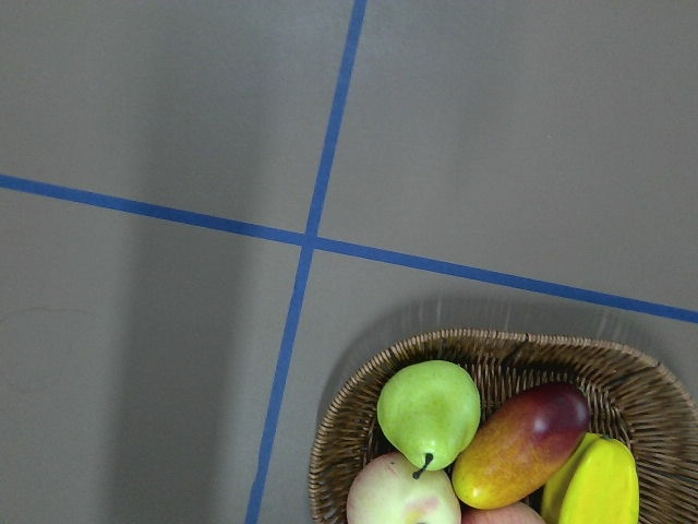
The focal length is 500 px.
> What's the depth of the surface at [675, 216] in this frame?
0.421 meters
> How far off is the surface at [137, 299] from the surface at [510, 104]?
0.340 meters
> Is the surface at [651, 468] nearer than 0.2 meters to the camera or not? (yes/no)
No
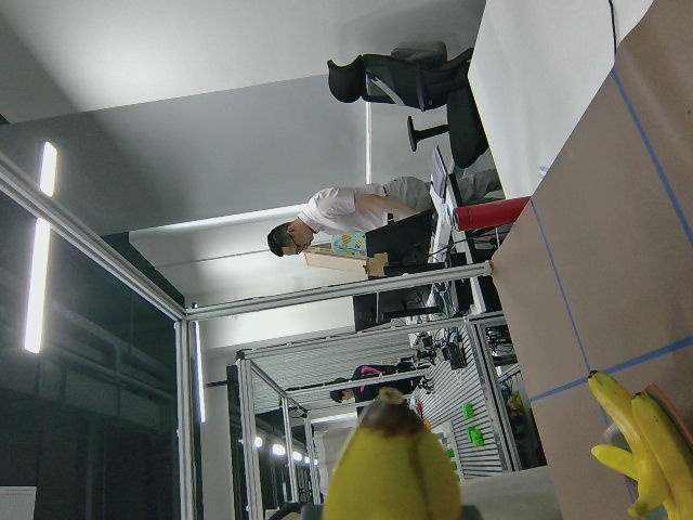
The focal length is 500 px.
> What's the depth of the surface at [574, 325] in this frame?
1.013 meters
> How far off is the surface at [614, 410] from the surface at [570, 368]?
0.358 meters
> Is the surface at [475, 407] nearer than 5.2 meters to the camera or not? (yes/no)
Yes
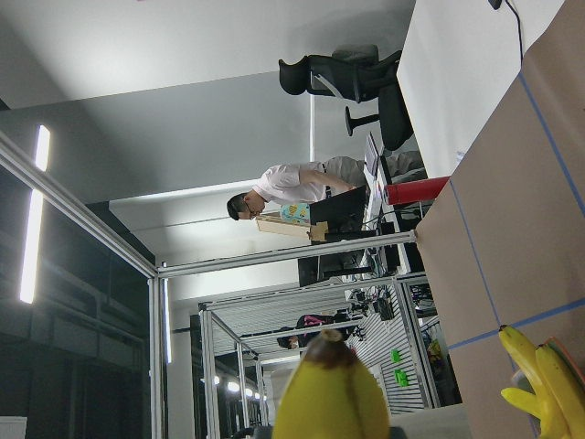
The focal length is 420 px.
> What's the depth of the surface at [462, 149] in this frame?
1.259 meters
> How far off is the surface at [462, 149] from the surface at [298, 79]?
1.981 meters
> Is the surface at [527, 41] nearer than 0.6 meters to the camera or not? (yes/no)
No
